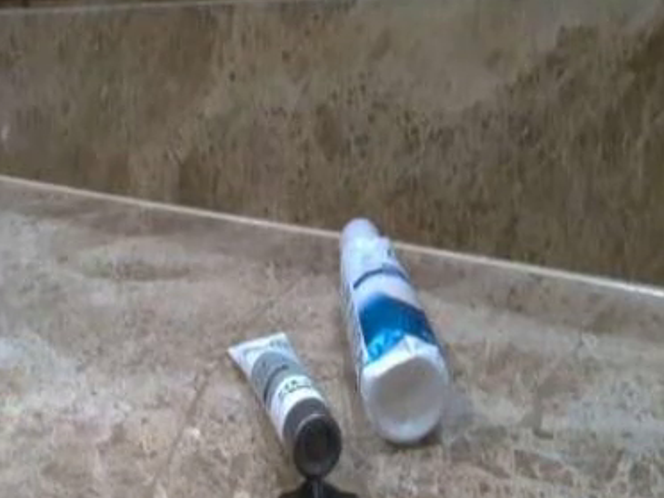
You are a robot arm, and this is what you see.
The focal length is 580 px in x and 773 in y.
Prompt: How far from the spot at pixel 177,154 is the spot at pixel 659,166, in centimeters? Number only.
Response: 33.3

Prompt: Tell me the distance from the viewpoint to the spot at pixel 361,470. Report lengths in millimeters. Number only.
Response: 248

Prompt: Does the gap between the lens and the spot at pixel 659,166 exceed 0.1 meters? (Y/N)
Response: Y

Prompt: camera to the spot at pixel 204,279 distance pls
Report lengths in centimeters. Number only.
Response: 38.9

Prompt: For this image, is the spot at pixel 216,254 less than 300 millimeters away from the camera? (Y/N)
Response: N

